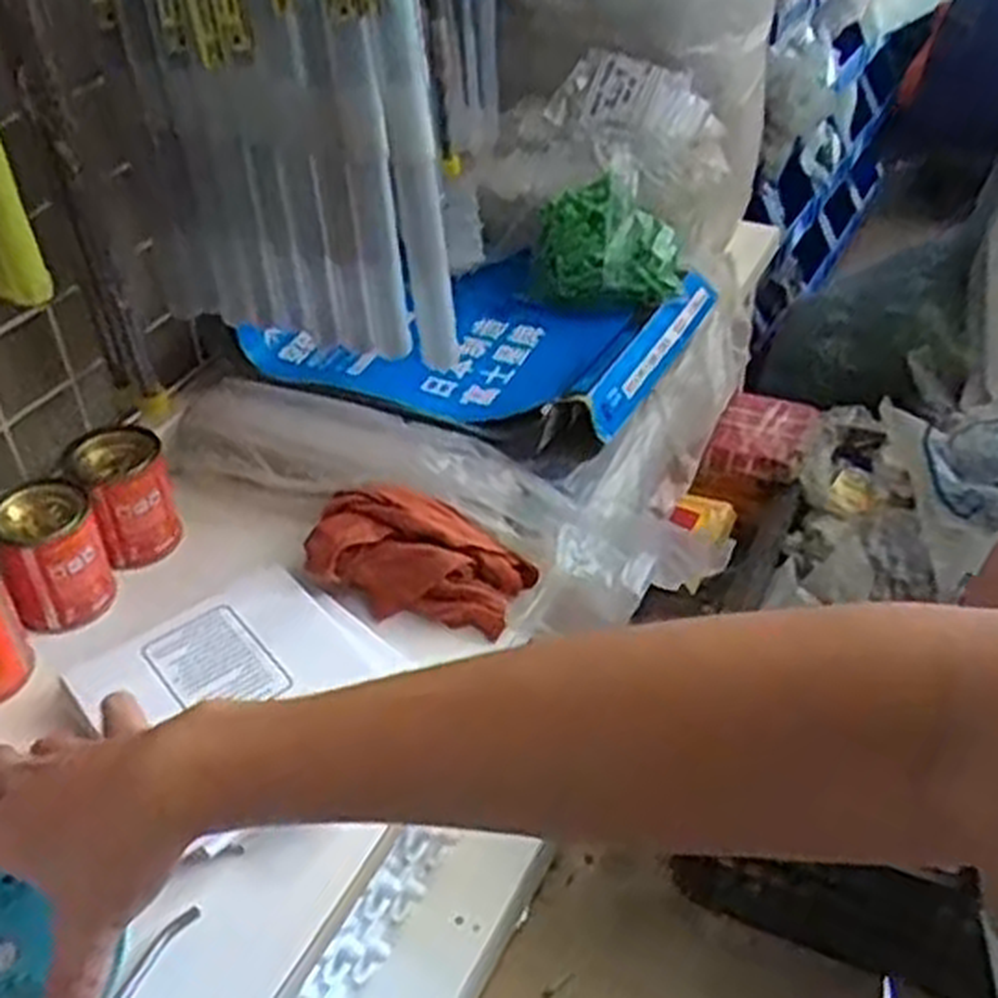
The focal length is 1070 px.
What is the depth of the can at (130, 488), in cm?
63.2
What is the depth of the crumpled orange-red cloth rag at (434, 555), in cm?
60.5
